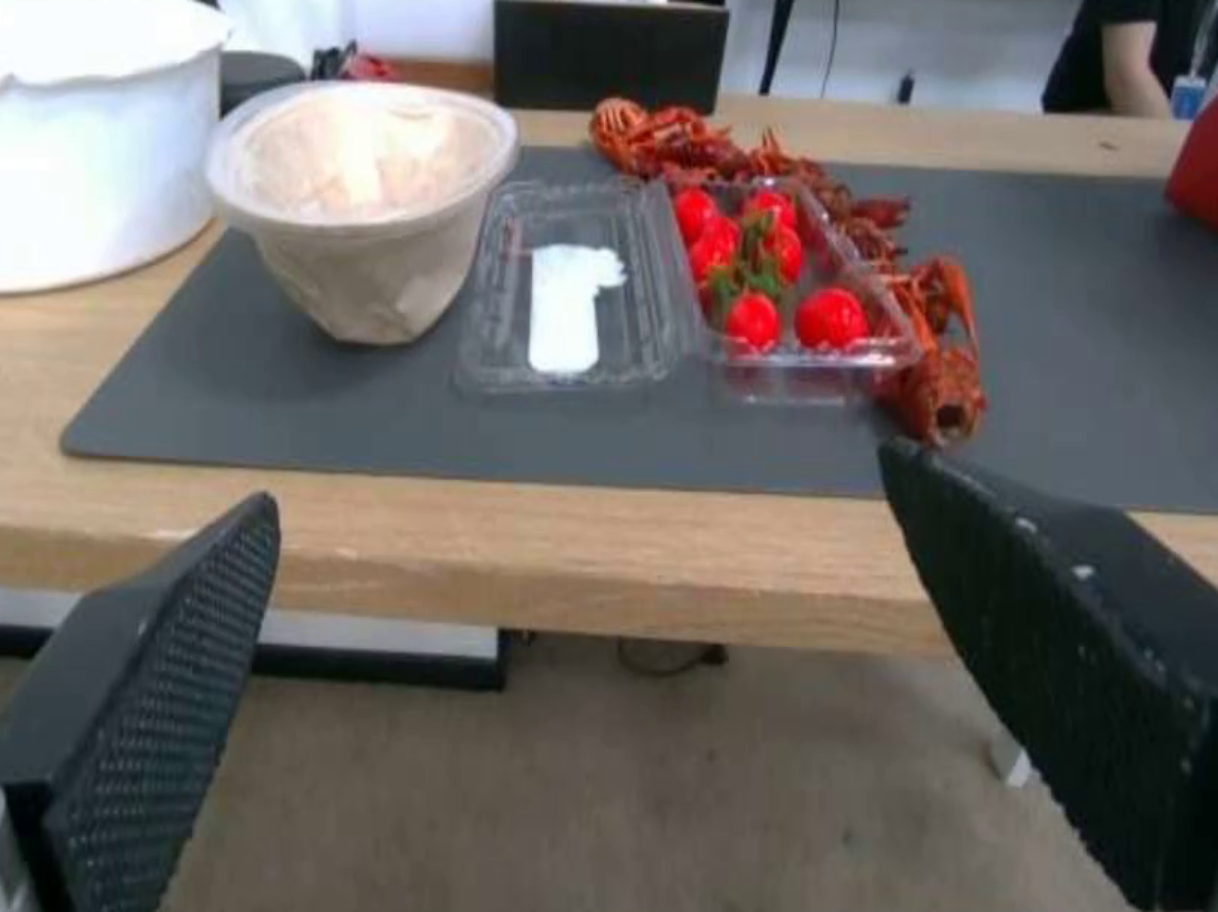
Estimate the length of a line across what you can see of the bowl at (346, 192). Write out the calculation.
Real span ≈ 13.0 cm
Edges: (213, 136), (474, 246)
Span in pixels = sqrt((474 - 213)^2 + (246 - 136)^2) = 283 px
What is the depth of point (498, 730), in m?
1.155
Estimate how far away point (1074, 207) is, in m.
0.560
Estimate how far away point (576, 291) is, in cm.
40.1
